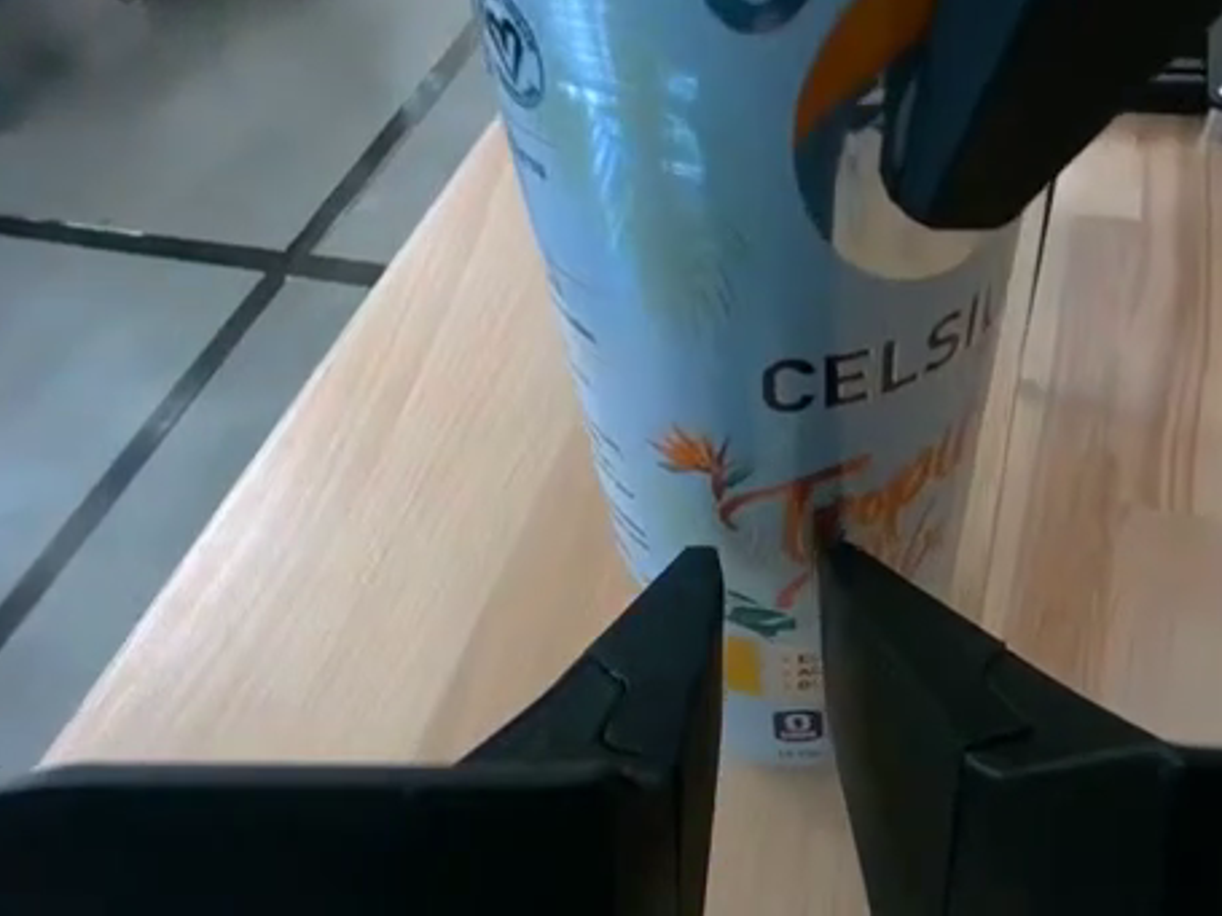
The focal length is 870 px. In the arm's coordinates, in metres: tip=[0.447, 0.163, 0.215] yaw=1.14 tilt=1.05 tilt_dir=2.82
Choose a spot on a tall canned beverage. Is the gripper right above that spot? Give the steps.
Tall canned beverage: at (713, 269)
Where the gripper would land: (819, 779)
Offset right in the picture ≈ 0.001 m
Offset up in the picture ≈ 0.010 m
Picture right, in the arm's axes = (cos(yaw), sin(yaw)) = (cos(1.14), sin(1.14)) = (0.418, 0.909)
Picture up, in the arm's axes = (-sin(yaw), cos(yaw)) = (-0.909, 0.418)
Move = offset right * picture right + offset up * picture up = 0.001 * (0.418, 0.909) + 0.010 * (-0.909, 0.418) = (-0.009, 0.005) m
Target = tip + move = (0.447, 0.163) + (-0.009, 0.005) = (0.438, 0.168) m
Distance to move = sqrt((-0.009)^2 + 0.005^2) = 0.010 m
Lined up (within 0.02 m)? 0.010 < 0.02, so yes
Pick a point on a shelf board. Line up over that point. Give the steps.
Shelf board: at (363, 541)
Where the gripper would land: (819, 779)
Offset right in the picture ≈ -0.107 m
Offset up in the picture ≈ 0.065 m
Picture right, in the arm's axes = (cos(yaw), sin(yaw)) = (cos(1.14), sin(1.14)) = (0.418, 0.909)
Picture up, in the arm's axes = (-sin(yaw), cos(yaw)) = (-0.909, 0.418)
Move = offset right * picture right + offset up * picture up = -0.107 * (0.418, 0.909) + 0.065 * (-0.909, 0.418) = (-0.104, -0.070) m
Target = tip + move = (0.447, 0.163) + (-0.104, -0.070) = (0.343, 0.093) m
Distance to move = sqrt((-0.104)^2 + (-0.070)^2) = 0.125 m
Lined up before moving (within 0.02 m)? 0.125 >= 0.02, so no
